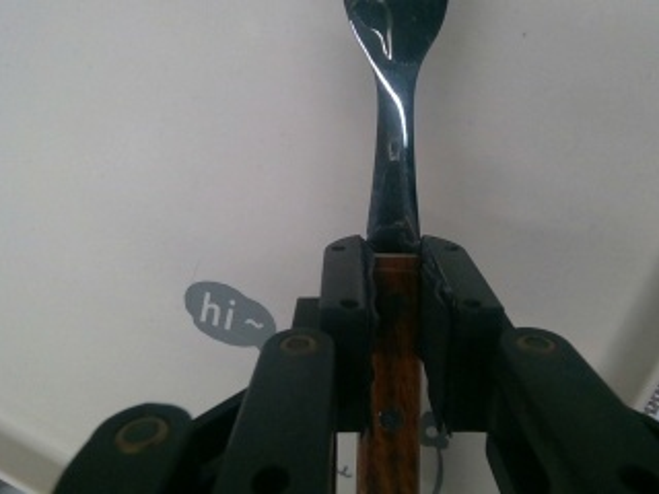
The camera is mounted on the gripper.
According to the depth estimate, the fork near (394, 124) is 90 millimeters from the camera.
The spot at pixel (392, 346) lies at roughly 89 millimeters from the camera.
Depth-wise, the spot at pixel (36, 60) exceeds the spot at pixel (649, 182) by 40 millimeters.
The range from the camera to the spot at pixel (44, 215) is 162 millimeters.
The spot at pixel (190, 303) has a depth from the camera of 153 millimeters.
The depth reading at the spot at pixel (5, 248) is 168 millimeters.
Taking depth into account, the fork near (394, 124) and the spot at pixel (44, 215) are 135 millimeters apart.
